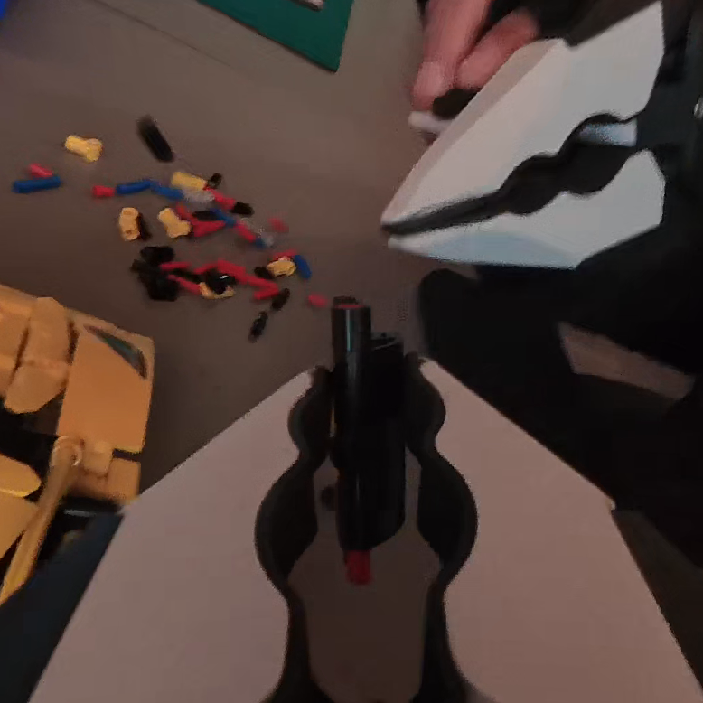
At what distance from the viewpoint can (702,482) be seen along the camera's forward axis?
1.099 feet

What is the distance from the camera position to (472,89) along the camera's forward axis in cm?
23.0

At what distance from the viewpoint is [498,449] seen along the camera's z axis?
10.5 cm

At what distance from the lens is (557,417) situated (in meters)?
0.390

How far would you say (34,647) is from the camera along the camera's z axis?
0.242 ft

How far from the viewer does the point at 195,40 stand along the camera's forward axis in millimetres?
610

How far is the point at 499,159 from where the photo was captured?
187 mm

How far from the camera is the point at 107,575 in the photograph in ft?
0.273
